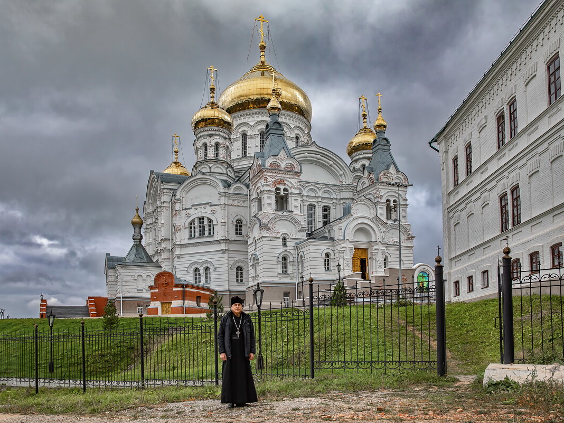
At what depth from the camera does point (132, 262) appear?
41065 millimetres

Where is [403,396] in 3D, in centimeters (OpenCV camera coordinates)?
(163, 247, 804)

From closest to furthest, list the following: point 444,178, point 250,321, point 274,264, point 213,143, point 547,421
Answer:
point 547,421
point 250,321
point 444,178
point 274,264
point 213,143

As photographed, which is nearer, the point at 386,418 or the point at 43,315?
the point at 386,418

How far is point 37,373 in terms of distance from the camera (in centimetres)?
1298

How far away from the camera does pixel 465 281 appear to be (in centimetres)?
2208

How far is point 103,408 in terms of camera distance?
29.3 ft

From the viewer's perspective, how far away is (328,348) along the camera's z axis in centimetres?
1481

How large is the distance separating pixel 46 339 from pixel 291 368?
10871 millimetres

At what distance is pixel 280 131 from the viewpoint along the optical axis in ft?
132

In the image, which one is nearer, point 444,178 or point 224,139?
point 444,178

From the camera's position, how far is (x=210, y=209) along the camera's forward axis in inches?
1586

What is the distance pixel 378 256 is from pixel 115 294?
705 inches

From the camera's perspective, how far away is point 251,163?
43.8 metres

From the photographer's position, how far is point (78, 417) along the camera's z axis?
835 cm

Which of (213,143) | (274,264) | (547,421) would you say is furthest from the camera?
(213,143)

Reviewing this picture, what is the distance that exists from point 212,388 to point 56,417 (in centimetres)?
258

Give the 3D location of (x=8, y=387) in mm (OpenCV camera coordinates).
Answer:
(-6863, 4407, 14935)

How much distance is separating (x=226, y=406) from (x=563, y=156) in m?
12.0

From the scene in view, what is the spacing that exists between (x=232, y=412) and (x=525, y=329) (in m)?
7.85

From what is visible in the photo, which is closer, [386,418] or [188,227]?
[386,418]

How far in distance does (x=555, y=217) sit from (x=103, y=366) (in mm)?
12740

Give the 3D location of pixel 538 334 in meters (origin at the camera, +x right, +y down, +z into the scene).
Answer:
(5.34, 2.56, 12.58)
